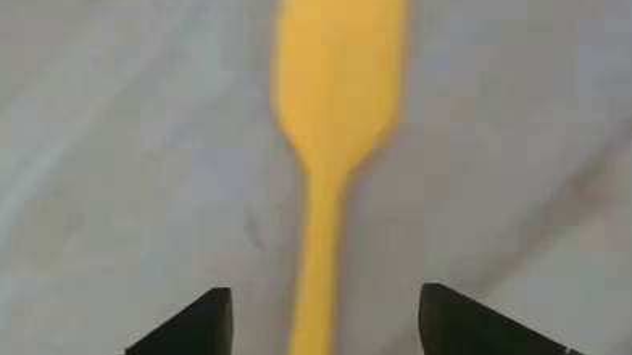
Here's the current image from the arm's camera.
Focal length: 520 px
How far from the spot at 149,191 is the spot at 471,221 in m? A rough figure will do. 0.10m
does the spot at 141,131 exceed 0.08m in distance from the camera yes
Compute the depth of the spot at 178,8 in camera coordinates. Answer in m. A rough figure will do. 0.16m
